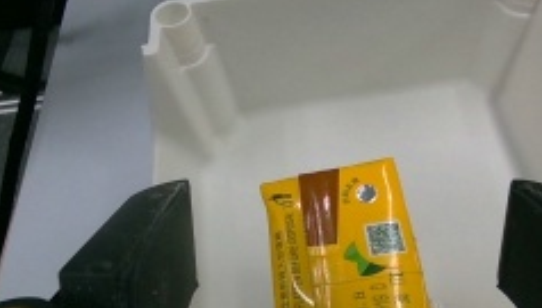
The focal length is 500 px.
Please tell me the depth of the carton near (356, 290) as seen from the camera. It's about 12.0 centimeters away.
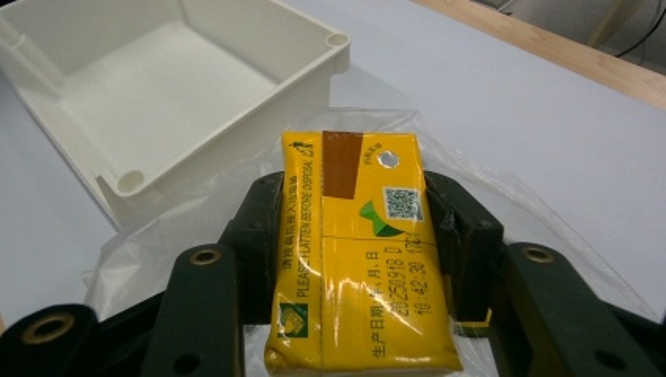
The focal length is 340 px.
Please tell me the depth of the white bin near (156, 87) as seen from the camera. It's about 36.0 centimeters away.
